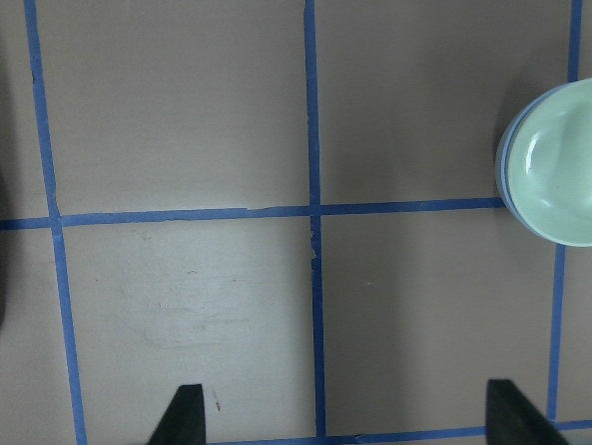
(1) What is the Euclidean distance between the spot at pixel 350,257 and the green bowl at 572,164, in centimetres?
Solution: 22.1
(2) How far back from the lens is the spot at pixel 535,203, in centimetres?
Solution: 42.2
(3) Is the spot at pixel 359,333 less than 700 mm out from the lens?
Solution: Yes.
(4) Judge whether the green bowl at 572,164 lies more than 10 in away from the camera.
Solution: Yes.
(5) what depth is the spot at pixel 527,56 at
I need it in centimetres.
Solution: 42.1
